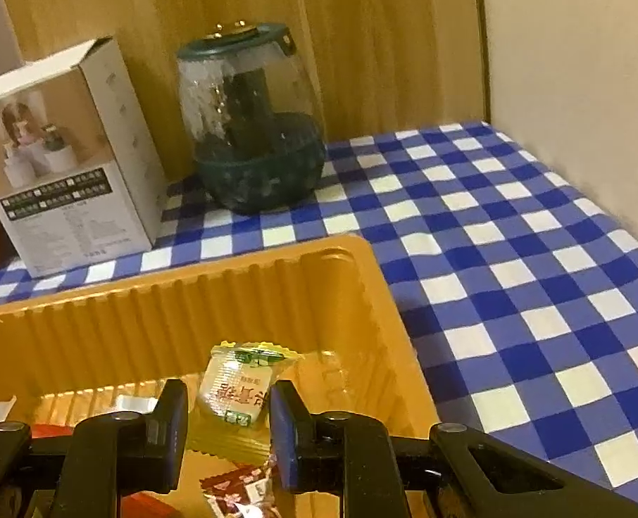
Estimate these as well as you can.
Check which of the red-and-brown wrapped candy seen at (x=248, y=504) and the small yellow-green candy packet seen at (x=240, y=389) is farther from the camera.
Options: the red-and-brown wrapped candy | the small yellow-green candy packet

the red-and-brown wrapped candy

Looking at this photo, what's the depth of point (x=387, y=186)?
Options: 50.0 cm | 24.5 cm | 12.0 cm

50.0 cm

Compute the depth of the flat red packet seen at (x=148, y=512) in camera coordinates.
Options: 22.0 cm | 43.5 cm

22.0 cm

Looking at this photo, is point (x=520, y=396) farther from the camera than point (x=32, y=236)?
Options: Yes | No

No

the depth at the tray seen at (x=377, y=286)?
Options: 42.6 cm | 17.3 cm | 11.1 cm | 27.2 cm

27.2 cm

Need the camera-distance difference: point (x=542, y=236) minus point (x=181, y=340).
Options: 8.1 cm | 11.6 cm

8.1 cm

Which of these two is further from the camera: point (x=140, y=309), point (x=525, y=241)?
Options: point (x=140, y=309) | point (x=525, y=241)

point (x=525, y=241)

